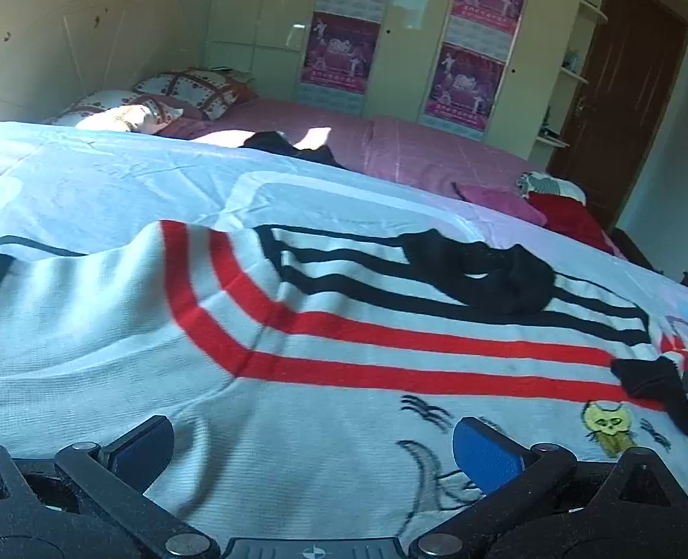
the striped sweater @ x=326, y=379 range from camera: 19.9 centimetres
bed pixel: x=55, y=189
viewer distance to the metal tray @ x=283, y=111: no metal tray in view
